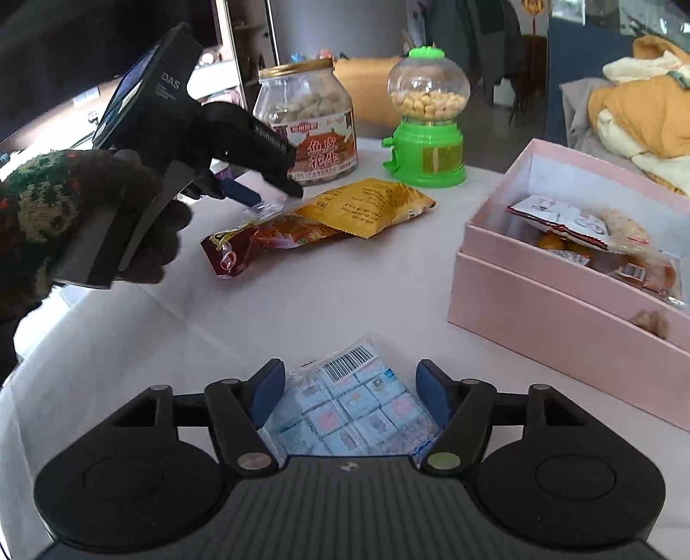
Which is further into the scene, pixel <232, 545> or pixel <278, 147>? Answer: pixel <278, 147>
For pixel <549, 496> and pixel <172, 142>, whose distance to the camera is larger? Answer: pixel <172, 142>
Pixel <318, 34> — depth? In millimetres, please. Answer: 2559mm
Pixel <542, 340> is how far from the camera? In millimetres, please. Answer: 147mm
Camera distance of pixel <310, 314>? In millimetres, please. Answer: 204mm
